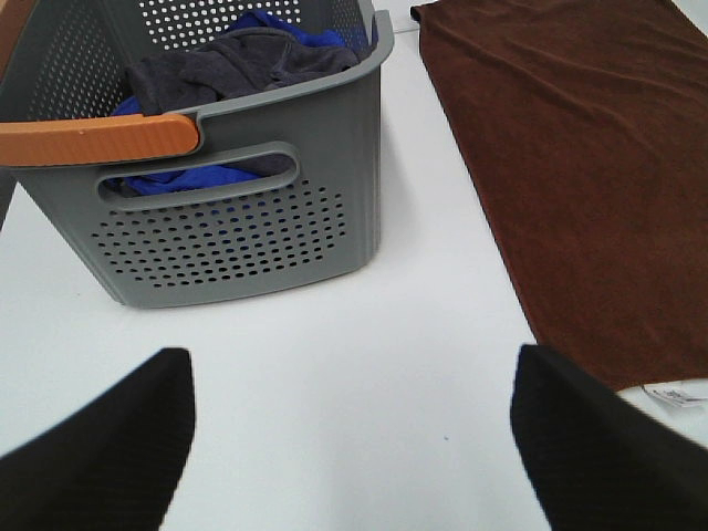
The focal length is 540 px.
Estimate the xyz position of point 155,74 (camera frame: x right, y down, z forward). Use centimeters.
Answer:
(-17.2, -14.6, 48.2)

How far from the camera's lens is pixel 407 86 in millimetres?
632

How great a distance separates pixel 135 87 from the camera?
482 millimetres

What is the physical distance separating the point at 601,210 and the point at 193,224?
34.6 centimetres

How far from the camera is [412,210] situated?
0.50 m

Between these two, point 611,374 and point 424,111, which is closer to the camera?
point 611,374

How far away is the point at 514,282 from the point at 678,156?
222 millimetres

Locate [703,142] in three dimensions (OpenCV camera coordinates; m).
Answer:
(0.337, -0.095, 0.530)

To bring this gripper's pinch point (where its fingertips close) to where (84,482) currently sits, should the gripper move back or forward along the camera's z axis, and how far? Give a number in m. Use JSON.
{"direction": "back", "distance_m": 0.047}

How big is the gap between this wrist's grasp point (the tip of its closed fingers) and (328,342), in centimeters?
30.3

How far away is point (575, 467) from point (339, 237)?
32.5 centimetres

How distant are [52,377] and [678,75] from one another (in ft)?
2.21

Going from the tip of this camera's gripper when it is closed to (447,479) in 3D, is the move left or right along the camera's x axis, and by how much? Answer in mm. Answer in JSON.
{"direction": "right", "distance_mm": 60}

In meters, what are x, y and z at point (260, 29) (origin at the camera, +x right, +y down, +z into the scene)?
(-0.095, -0.220, 0.570)

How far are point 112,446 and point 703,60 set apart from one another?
721mm

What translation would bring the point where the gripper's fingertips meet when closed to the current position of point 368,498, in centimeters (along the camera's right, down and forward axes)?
(1.1, 12.9, 22.4)

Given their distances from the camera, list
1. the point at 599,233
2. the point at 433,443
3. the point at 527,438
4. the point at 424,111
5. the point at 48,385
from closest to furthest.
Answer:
the point at 527,438 < the point at 433,443 < the point at 48,385 < the point at 599,233 < the point at 424,111

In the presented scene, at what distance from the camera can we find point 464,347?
0.41 m

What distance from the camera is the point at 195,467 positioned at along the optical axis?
36.6 cm

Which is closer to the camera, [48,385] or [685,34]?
[48,385]

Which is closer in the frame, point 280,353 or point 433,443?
point 433,443

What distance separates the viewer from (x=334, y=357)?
41.1 cm

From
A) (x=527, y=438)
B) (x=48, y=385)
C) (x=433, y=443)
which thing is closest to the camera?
(x=527, y=438)

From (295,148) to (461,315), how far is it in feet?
0.62

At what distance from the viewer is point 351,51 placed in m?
0.51

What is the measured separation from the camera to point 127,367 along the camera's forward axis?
1.379 feet

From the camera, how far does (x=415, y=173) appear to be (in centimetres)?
53.7
